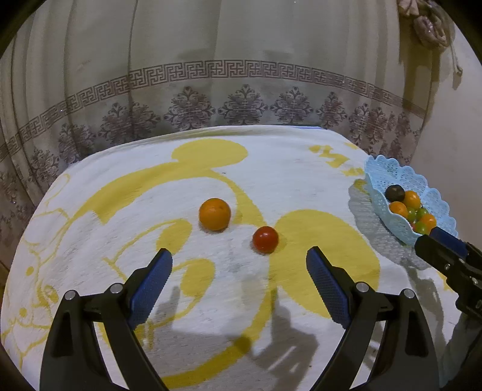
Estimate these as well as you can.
### One person says the dark fruit at (394, 193) is left of the small red tomato at (265, 238) in the camera view; another says right. Which word did the mistaken person use: right or left?
Left.

### If a cursor moved straight across the picture from right to left, would it pass the orange at (214, 212) before the dark fruit at (394, 193)?
No.

